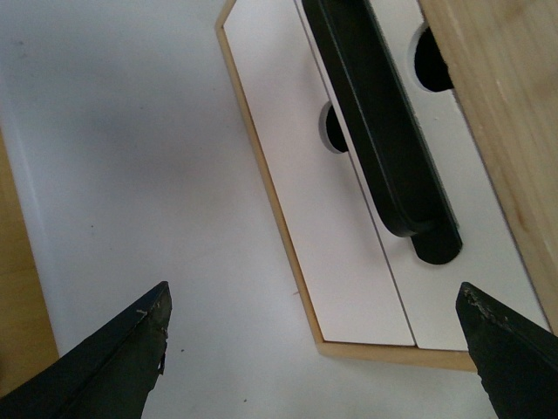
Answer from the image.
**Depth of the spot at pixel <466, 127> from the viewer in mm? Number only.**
171

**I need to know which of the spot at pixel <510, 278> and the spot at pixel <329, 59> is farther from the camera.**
spot at pixel <329, 59>

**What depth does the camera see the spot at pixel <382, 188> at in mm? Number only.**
180

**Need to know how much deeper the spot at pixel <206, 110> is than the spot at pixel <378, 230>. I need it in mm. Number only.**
97

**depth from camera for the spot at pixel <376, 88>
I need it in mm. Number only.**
193

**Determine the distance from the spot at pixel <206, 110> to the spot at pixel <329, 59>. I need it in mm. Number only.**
160

